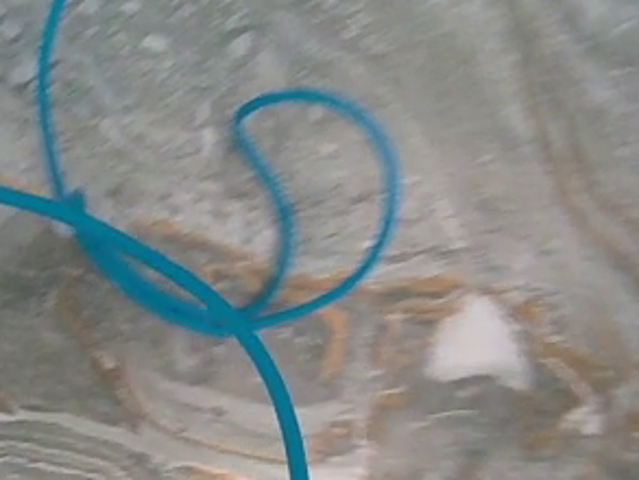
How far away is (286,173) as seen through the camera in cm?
15.7

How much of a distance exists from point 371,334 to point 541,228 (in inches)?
1.63

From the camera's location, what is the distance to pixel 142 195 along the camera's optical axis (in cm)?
14.9

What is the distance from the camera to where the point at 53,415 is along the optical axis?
0.464 feet

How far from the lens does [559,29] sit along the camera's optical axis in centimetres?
17.6

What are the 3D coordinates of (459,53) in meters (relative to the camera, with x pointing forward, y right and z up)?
(0.169, 0.027, 0.036)

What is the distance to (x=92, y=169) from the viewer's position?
0.147 m

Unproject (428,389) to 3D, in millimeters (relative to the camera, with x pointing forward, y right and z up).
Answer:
(161, 20, -28)

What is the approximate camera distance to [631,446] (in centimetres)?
17.3

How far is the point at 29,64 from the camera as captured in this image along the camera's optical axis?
0.145m

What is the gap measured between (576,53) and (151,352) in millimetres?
104

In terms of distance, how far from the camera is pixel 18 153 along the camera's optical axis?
0.143 meters

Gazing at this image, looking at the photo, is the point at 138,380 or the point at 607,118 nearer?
the point at 138,380

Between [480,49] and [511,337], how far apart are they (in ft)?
0.186

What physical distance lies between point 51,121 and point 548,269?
0.322ft

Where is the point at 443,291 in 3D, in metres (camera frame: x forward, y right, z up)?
(0.164, 0.023, -0.010)

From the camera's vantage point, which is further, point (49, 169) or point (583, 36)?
point (583, 36)

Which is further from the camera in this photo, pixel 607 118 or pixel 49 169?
pixel 607 118

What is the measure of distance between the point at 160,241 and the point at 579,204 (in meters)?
0.084

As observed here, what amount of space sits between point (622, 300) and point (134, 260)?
0.098m

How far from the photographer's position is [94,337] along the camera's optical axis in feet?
0.474
